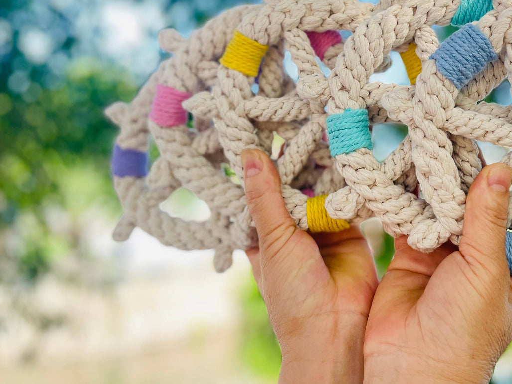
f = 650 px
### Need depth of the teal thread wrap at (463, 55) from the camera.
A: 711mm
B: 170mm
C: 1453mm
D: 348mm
D

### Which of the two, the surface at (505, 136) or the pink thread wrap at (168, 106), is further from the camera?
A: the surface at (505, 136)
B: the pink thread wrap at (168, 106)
B

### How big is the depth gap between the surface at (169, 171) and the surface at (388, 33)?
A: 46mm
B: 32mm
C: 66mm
C

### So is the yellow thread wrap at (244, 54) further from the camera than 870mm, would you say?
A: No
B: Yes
A

